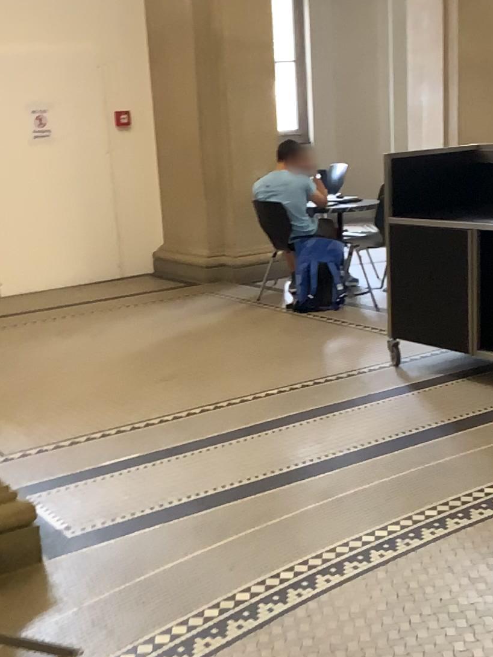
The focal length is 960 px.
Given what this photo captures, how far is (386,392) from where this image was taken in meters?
4.95

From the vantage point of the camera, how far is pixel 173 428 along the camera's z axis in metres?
4.61

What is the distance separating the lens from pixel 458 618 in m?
2.72

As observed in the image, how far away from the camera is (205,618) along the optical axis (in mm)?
2794

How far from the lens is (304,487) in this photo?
12.4ft

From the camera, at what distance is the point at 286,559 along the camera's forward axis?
3151mm

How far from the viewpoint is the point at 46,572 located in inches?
124

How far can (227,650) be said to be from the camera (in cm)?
262
